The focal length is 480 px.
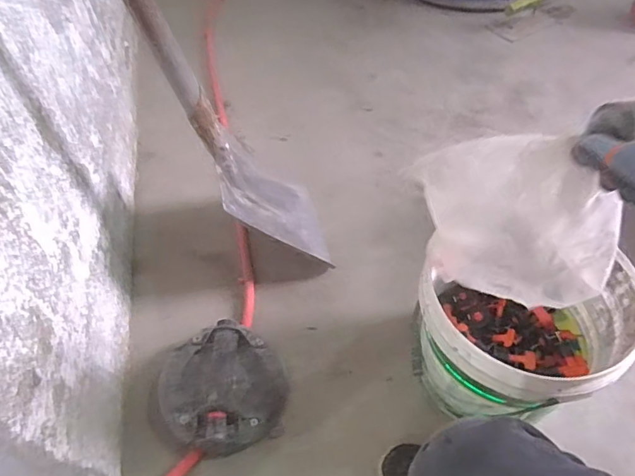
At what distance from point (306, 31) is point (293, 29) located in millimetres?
37

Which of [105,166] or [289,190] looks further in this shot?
[289,190]

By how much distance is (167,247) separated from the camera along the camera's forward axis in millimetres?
920

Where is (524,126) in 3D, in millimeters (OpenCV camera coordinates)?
(464, -250, 1067)

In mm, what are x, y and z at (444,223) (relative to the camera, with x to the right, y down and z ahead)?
(131, -15, 494)

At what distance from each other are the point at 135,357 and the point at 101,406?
105 mm

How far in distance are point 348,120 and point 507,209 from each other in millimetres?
709

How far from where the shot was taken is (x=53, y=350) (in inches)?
21.92

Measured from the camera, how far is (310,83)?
119.3 cm

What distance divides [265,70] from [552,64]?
0.72 meters

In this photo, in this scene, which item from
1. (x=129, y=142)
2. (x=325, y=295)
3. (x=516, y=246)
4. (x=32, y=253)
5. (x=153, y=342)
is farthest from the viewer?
(x=129, y=142)

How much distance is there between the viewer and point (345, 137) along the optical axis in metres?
1.06

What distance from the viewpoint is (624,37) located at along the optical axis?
1246mm

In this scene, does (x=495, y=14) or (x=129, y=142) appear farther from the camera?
(x=495, y=14)

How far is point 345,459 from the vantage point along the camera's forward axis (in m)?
0.68

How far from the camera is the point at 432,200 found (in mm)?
495

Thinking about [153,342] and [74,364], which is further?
[153,342]

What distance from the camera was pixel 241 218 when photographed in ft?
2.43

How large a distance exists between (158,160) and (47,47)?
0.39 m

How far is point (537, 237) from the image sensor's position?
43.6 cm

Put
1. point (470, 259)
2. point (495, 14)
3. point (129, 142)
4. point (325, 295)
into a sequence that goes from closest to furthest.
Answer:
point (470, 259) < point (325, 295) < point (129, 142) < point (495, 14)

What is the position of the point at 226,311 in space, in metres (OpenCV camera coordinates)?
(-0.157, 0.126, 0.818)

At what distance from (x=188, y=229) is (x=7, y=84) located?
43.0 centimetres
